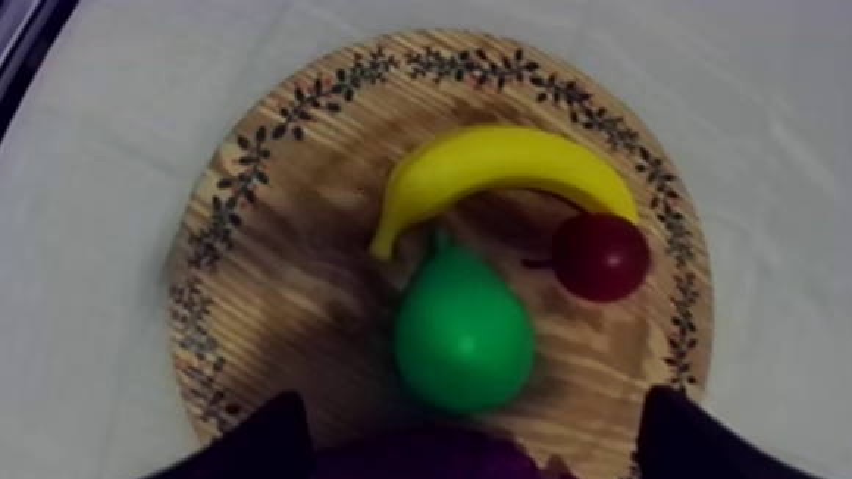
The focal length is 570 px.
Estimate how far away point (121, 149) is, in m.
0.24
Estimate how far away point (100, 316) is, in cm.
23.2
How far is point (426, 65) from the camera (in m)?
0.29
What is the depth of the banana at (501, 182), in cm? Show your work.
True size ≈ 11.9 cm
Opposite edges: (384, 199), (611, 167)
Apparent size = sqrt((611 - 384)^2 + (199 - 167)^2) = 229 px
Distance from the camera = focal length * true size / apparent size = 570 * 11.9 / 229 = 29.6 cm
